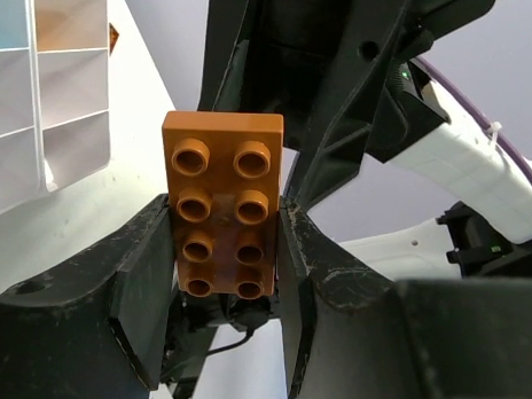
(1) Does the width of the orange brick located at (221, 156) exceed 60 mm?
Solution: nope
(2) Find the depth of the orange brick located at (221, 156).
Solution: 11.9 cm
